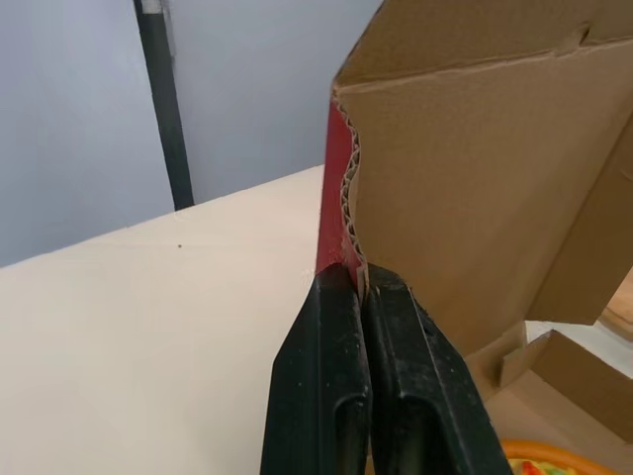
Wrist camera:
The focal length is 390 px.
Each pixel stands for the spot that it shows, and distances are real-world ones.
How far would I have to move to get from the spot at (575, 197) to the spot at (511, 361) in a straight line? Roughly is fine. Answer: 13 cm
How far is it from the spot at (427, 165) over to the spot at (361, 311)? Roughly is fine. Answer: 8 cm
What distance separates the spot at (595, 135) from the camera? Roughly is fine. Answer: 21 cm
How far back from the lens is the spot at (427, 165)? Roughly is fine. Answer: 14 cm
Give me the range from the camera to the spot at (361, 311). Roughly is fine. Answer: 7 cm
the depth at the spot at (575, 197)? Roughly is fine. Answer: 24 cm
